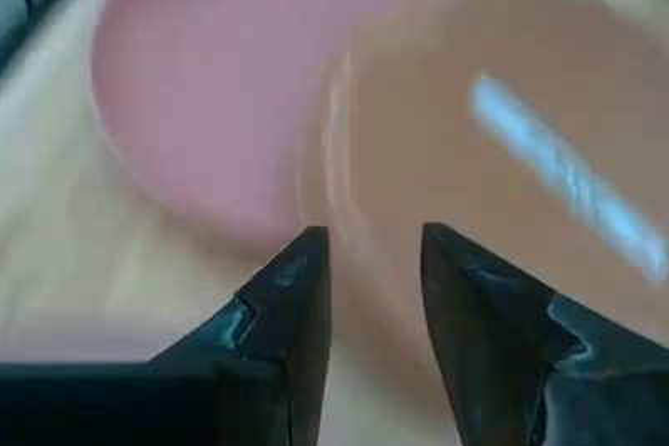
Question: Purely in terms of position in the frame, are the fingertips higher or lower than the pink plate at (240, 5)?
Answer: The fingertips are lower in the frame.

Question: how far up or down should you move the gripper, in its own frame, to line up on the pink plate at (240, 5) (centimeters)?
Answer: Go 3.3 centimeters up.

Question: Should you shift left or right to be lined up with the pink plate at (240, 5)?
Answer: Hmm, left.

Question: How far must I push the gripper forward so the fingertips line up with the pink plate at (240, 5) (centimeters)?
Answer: Approximately 19.1 centimeters.

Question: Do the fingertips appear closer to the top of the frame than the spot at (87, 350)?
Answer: Yes.

